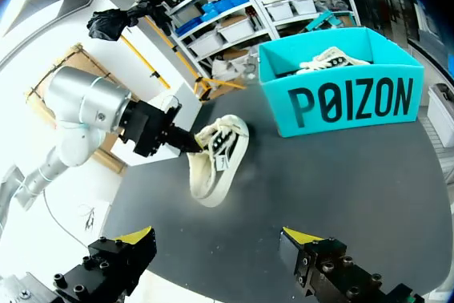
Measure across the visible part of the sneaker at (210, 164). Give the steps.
Real span: about 22.8 cm
Opposite edges: (196, 199), (232, 115)
Span in the image = sqrt((232 - 196)^2 + (199 - 115)^2) = 91 px
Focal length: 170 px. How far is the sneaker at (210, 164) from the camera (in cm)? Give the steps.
Depth = focal length * real span / span in the image = 170 * 22.8 / 91 = 42.6 cm
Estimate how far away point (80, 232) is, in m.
1.079
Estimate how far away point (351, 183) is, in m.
0.242
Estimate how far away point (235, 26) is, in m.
1.446
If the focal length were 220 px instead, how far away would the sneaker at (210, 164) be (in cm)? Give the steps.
Depth = focal length * real span / span in the image = 220 * 22.8 / 91 = 55.1 cm
